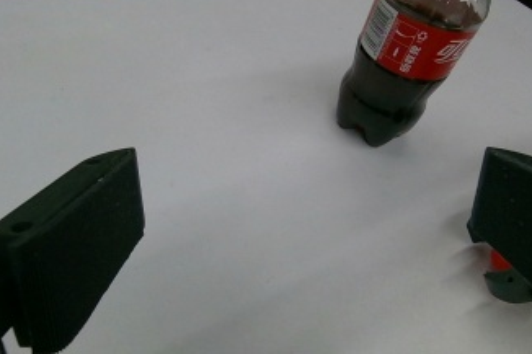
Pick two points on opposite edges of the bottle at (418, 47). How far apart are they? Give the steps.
Real size ~ 5.9 cm
Edges: (369, 15), (451, 69)
Size in pixels = sqrt((451 - 369)**2 + (69 - 15)**2) = 98 px
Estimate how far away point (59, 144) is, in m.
0.210
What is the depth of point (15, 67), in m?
0.241
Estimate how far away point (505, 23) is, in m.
0.447
